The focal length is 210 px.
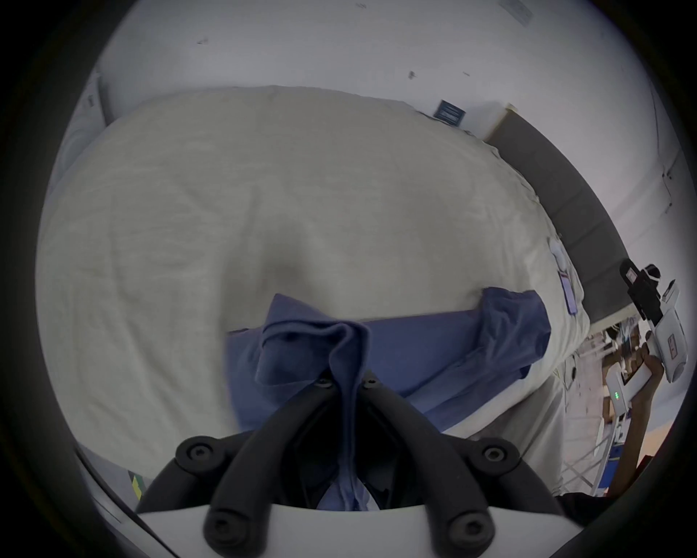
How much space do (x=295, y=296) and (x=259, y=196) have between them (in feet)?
0.547

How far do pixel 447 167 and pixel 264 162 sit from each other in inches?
18.70

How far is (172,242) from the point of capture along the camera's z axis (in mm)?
210

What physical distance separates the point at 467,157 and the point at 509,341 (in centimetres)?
66.6

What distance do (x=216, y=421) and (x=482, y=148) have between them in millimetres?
1268

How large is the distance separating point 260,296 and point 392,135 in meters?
0.549

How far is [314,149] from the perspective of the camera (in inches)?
14.08

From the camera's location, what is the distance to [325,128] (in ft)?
1.350

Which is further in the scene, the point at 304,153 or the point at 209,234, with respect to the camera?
the point at 304,153

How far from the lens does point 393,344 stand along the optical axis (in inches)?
9.16

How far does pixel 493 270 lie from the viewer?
14.07 inches

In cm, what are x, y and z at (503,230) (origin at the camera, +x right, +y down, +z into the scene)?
(40.8, -13.0, 43.5)

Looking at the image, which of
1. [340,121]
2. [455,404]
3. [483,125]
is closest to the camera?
[455,404]

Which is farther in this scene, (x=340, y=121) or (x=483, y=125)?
(x=483, y=125)

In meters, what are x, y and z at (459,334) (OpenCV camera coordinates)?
(0.156, 0.077, 0.258)

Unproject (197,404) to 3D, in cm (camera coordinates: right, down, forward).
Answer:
(-15.8, 13.0, 15.0)

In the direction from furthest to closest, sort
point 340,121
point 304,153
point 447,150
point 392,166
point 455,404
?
point 447,150, point 340,121, point 392,166, point 304,153, point 455,404

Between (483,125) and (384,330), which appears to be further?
(483,125)

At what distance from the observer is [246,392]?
0.545ft

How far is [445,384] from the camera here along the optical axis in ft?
0.717

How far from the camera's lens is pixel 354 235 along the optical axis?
0.292m

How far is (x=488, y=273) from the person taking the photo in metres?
0.350

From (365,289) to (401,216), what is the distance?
0.522ft
